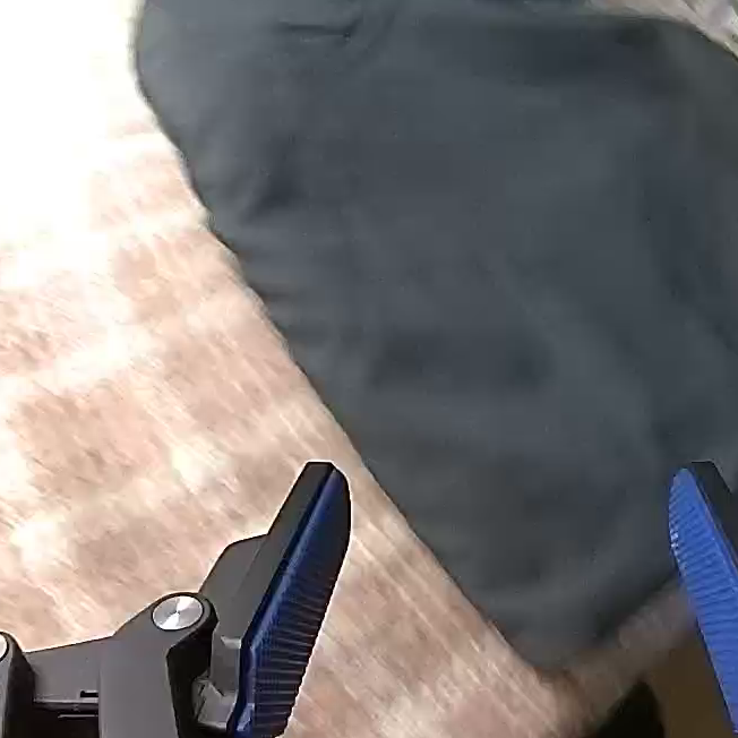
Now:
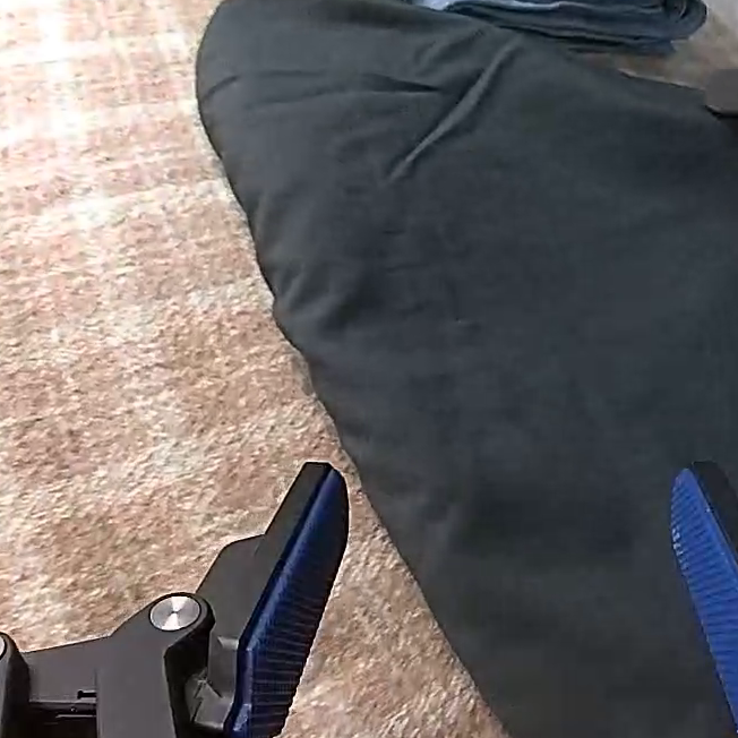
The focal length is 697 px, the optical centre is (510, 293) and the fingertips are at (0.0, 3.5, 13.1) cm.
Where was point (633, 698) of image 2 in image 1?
[554, 516]
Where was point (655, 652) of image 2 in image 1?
[572, 472]
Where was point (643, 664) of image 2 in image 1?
[560, 482]
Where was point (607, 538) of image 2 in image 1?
[522, 376]
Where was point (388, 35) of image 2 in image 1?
out of view
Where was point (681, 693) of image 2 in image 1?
[602, 509]
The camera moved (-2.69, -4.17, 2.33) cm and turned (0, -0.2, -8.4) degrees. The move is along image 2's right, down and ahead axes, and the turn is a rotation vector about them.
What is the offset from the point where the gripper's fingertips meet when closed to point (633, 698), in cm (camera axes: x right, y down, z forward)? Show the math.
In image 1: (554, 516)
Lens distortion: too large to triangulate
Depth by eye ~ 15.4 cm
Right of the camera ~ 3.1 cm
Down from the camera ~ 10.3 cm
Offset = (right, down, depth) - fingertips = (3.1, 10.3, 15.4) - (0.0, 3.5, 13.1) = (3.1, 6.8, 2.3) cm
Is that point where the fingertips would close? no
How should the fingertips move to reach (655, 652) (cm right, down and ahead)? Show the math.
In image 1: (572, 472)
Lens distortion: too large to triangulate
Depth by eye ~ 16.4 cm
Right of the camera ~ 3.8 cm
Down from the camera ~ 9.5 cm
Offset = (right, down, depth) - fingertips = (3.8, 9.5, 16.4) - (0.0, 3.5, 13.1) = (3.8, 6.0, 3.3) cm
Is that point where the fingertips would close? no
